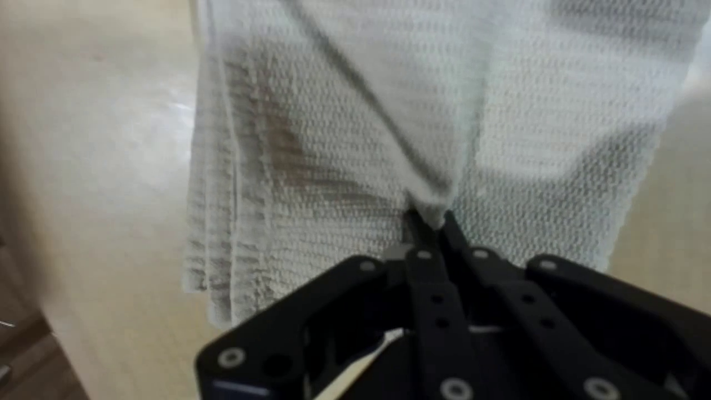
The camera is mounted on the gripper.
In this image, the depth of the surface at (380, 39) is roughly 0.145 metres.
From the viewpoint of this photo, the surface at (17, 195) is 0.194 metres away.
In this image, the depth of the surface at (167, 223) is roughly 0.192 metres.
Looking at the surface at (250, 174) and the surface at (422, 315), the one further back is the surface at (250, 174).
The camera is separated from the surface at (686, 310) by 0.100 metres.
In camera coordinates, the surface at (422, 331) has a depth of 0.087 metres.
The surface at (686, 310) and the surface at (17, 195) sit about 0.261 metres from each other.
